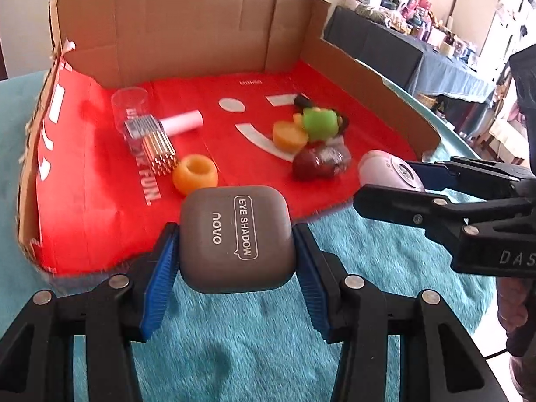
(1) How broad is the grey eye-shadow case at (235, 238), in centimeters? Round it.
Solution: My estimate is 5cm.
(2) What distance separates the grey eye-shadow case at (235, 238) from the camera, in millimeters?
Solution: Maybe 105mm.
